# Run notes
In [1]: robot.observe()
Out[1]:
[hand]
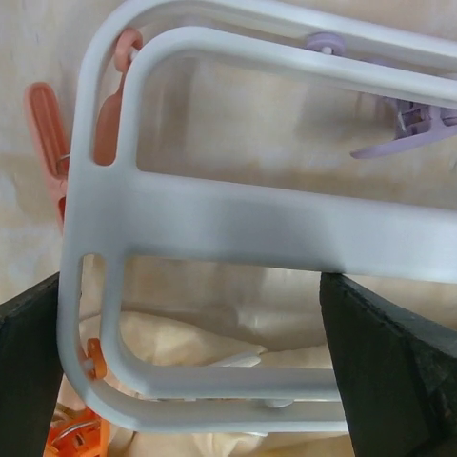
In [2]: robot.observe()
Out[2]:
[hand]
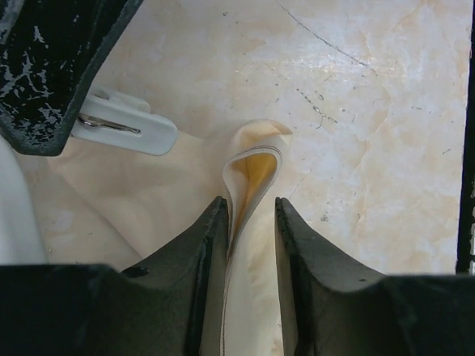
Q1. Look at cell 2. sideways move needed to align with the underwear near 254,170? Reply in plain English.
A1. I need to move sideways to line up with the underwear near 254,170, and the move is 2 mm to the right.

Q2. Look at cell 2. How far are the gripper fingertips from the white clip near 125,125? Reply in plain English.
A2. The white clip near 125,125 is located 61 mm from the end effector's fingertips.

